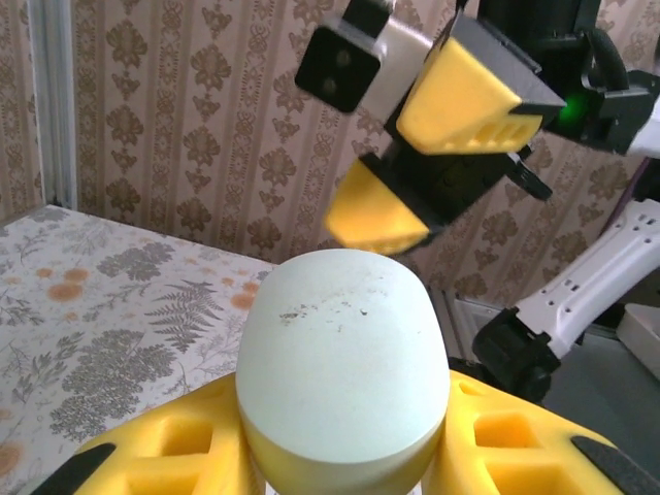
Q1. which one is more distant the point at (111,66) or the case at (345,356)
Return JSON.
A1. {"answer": "point at (111,66)"}

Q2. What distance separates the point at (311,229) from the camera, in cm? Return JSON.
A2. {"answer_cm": 77.1}

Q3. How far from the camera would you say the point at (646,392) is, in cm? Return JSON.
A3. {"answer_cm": 67.1}

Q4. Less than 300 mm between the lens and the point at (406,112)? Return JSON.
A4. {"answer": true}

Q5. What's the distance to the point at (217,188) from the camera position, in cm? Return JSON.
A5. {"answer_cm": 75.1}

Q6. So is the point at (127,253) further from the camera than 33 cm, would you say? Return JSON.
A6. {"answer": true}

